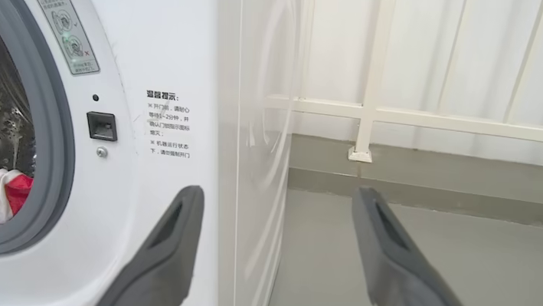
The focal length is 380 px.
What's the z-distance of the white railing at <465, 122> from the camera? I'd estimate 113.6 centimetres.
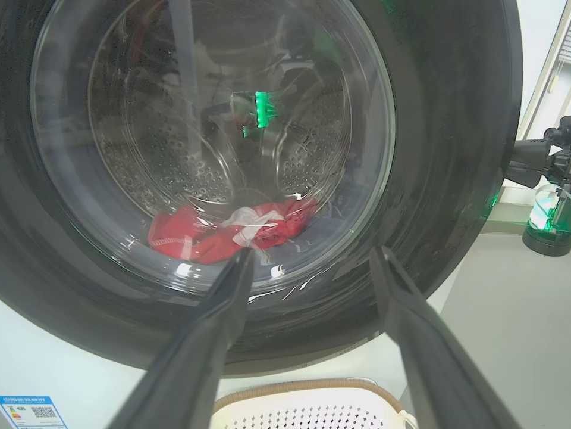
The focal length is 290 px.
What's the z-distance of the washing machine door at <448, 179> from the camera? I'd estimate 25.1 centimetres.
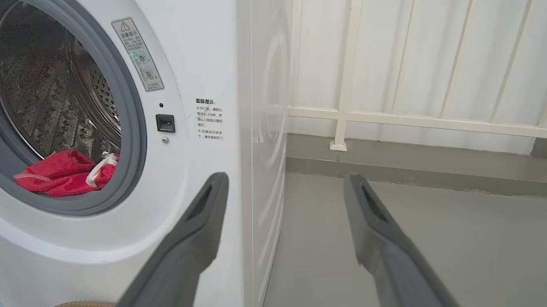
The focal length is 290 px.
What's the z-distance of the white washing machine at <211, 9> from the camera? I'd estimate 27.8 centimetres.
